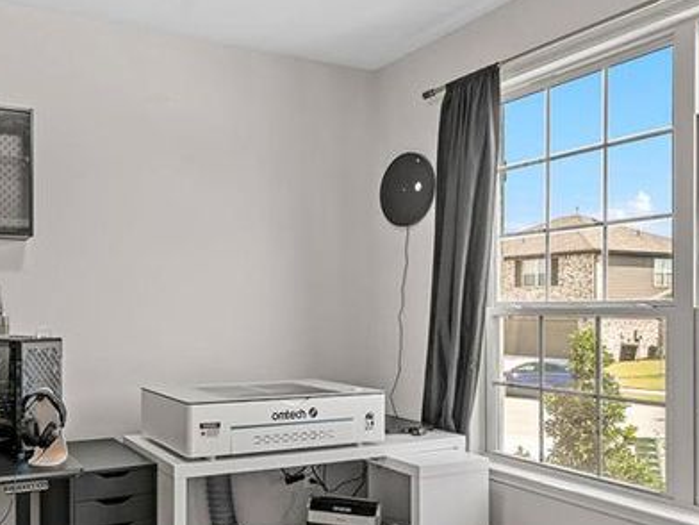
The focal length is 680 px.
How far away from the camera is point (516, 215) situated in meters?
3.37

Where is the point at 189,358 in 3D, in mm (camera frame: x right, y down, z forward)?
(-793, 468, 3193)

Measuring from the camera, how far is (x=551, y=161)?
325 cm

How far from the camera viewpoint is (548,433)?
10.3 feet

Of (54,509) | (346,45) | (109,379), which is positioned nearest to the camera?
(54,509)

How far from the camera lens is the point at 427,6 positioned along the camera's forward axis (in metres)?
3.26

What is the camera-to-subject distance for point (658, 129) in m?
2.86

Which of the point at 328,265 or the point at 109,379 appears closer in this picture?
the point at 109,379

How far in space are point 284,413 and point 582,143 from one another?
165cm

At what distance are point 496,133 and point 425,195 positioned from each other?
0.46m

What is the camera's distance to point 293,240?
11.9 ft

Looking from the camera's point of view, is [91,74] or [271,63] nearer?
[91,74]

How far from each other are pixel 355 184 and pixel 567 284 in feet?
4.16

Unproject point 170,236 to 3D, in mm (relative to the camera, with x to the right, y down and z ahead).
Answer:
(-879, -124, 3170)

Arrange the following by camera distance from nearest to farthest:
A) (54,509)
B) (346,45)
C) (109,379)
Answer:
(54,509), (109,379), (346,45)

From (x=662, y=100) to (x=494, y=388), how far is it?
52.5 inches

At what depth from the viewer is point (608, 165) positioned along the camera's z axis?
9.94ft

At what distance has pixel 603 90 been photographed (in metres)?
3.08

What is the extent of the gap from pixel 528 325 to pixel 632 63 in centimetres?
110

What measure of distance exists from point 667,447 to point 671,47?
1420mm

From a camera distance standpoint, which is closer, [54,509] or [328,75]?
[54,509]

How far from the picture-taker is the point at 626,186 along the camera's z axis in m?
2.96

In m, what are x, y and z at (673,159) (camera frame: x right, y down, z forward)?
(1.07, -0.34, 2.77)
